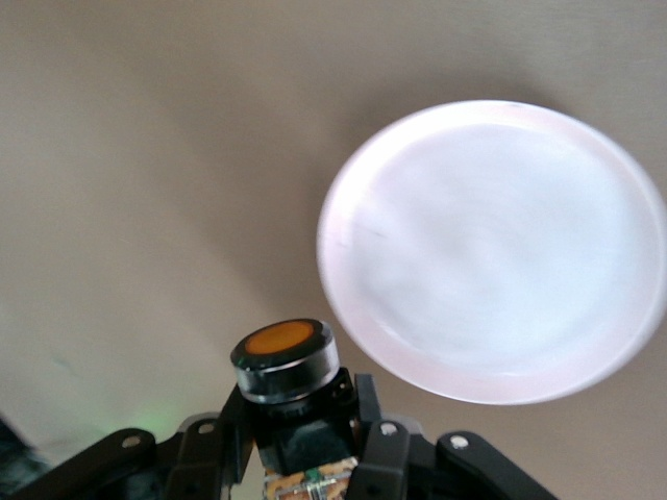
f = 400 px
[INFO] the spot at (130, 190) behind the tiny black orange-faced switch @ (283, 359) (depth): 8.0 inches.
[INFO] estimated depth of the spot at (126, 101): 11.8 inches.
[INFO] camera depth of the spot at (325, 18): 8.9 inches.
